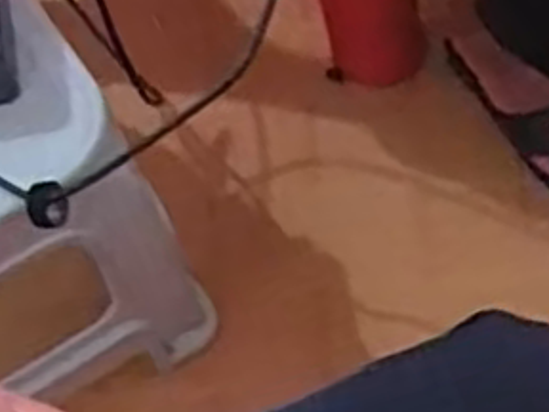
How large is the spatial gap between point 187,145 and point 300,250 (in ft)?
0.461

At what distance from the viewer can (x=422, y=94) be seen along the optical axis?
1.070 metres

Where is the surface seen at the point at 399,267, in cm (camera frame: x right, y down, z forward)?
(10.2, 5.1, 102.3)

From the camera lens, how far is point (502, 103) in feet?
3.391

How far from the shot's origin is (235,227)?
1037mm

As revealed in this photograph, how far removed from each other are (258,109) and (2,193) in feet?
1.277

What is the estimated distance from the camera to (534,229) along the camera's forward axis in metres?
1.024

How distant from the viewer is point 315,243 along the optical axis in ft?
3.418

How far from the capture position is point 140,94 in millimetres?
1109

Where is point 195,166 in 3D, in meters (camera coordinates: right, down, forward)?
(-0.067, -0.033, 1.057)

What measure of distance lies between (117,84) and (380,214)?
10.11 inches

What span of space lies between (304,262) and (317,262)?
0.43 inches

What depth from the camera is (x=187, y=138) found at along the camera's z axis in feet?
3.542

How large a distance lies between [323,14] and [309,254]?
0.210 metres

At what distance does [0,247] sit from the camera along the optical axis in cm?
72.9

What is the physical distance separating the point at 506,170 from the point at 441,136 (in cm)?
6.2

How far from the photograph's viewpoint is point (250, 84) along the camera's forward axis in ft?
3.555

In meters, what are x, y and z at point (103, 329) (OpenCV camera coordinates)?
(-0.119, 0.085, 0.867)
